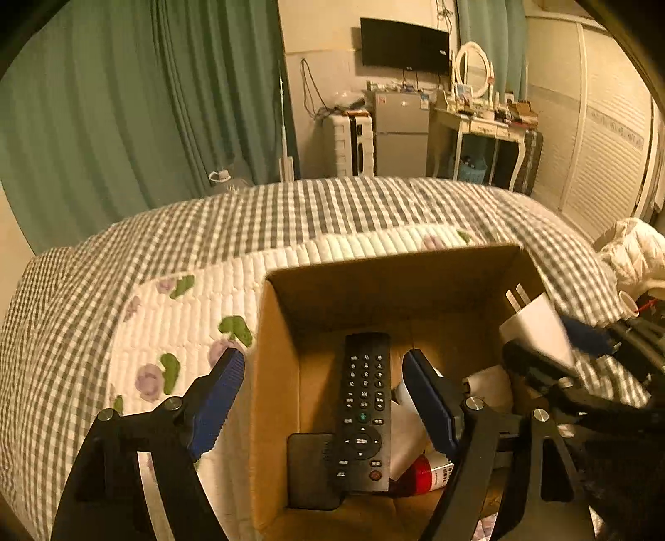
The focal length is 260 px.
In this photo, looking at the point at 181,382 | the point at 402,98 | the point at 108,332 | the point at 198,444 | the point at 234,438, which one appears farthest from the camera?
the point at 402,98

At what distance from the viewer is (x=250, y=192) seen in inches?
17.73

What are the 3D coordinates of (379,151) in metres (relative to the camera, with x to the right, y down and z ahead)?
(0.383, -0.905, 1.543)

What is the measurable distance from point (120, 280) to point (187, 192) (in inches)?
70.47

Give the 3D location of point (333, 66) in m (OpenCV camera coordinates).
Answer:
(0.082, -1.604, 1.373)

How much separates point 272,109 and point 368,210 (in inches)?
71.58

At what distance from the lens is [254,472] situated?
0.108m

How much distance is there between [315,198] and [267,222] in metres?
0.094

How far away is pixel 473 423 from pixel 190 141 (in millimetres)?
2272

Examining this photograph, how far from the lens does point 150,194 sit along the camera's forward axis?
1231 millimetres

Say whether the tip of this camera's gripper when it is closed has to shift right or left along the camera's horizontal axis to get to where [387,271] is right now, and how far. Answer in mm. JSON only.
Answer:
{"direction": "right", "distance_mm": 50}

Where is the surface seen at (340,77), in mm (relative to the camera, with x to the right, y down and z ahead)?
(129, -1536, 1434)

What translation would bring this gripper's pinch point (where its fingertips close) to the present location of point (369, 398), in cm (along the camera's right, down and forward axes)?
(3.6, 5.4, 5.3)

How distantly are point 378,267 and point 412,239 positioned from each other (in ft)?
0.587

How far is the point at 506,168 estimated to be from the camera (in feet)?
5.543

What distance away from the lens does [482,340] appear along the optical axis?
233mm

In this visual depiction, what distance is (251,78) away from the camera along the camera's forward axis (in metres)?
1.422

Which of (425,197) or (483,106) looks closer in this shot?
(425,197)

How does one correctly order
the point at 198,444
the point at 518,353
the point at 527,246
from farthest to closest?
the point at 527,246
the point at 518,353
the point at 198,444

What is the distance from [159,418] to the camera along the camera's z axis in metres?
0.064

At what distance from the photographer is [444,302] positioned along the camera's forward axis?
23.9 centimetres

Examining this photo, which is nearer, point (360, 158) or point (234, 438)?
point (234, 438)

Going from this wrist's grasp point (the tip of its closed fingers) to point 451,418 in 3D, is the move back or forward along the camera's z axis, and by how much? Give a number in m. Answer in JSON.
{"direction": "back", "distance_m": 0.064}

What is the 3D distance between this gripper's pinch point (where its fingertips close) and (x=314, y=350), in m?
0.130

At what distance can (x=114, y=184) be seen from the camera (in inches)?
34.70

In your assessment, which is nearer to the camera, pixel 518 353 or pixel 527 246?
pixel 518 353

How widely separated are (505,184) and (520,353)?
2.474 meters
